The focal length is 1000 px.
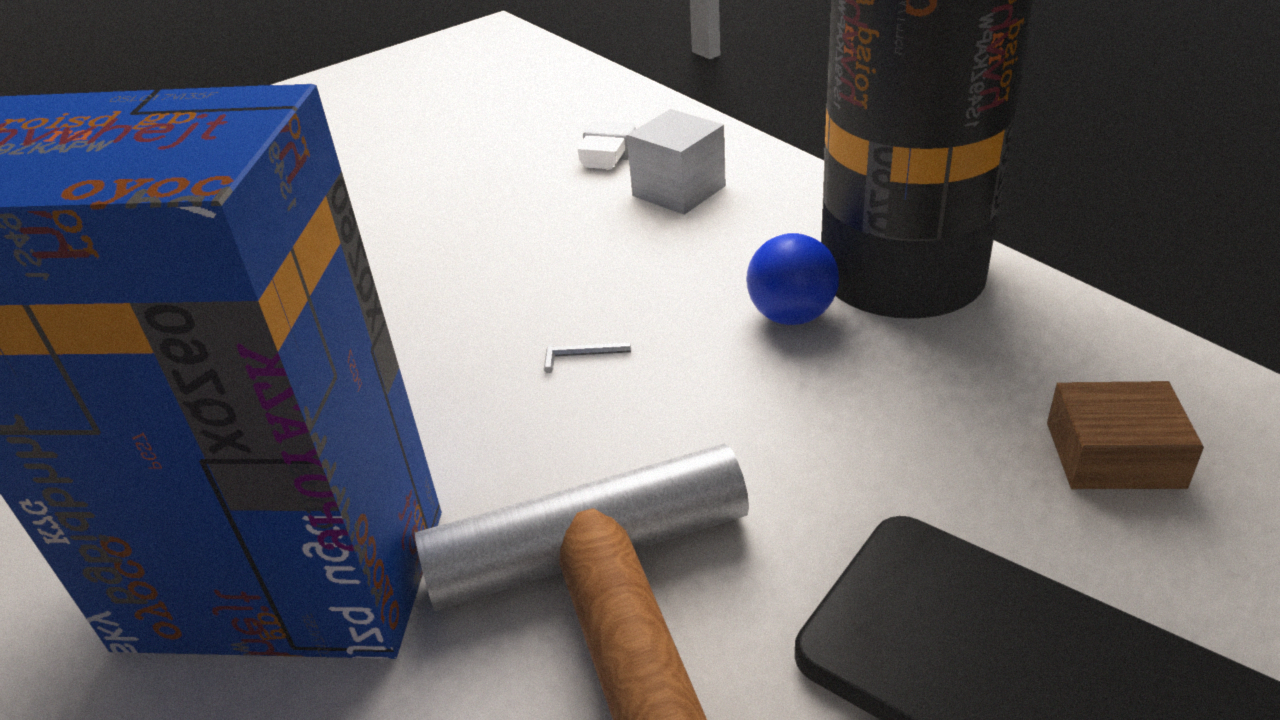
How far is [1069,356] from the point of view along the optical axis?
41.0cm

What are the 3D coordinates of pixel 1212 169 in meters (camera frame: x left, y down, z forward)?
(-1.025, -0.341, 1.785)

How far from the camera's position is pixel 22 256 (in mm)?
228

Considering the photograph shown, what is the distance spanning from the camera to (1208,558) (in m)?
0.326

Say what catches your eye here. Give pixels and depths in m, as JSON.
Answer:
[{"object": "hammer", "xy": [598, 566], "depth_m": 0.310}, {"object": "hex key", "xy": [582, 351], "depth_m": 0.433}]

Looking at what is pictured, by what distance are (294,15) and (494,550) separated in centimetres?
284.8

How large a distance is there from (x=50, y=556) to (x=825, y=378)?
28.1 cm

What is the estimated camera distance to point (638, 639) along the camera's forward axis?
0.945 ft

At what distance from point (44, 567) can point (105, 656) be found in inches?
2.21

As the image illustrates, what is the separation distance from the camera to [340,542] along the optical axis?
0.284m

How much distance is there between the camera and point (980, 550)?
0.325 m

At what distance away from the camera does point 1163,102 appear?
2.000 meters

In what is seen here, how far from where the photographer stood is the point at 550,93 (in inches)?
25.73

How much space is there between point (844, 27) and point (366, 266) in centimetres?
20.6

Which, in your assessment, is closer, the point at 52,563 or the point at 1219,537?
the point at 52,563

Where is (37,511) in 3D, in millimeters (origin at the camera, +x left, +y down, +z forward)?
(173, 43, 286)

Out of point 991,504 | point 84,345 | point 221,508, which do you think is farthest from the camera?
point 991,504

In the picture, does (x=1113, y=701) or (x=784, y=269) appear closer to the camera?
(x=1113, y=701)
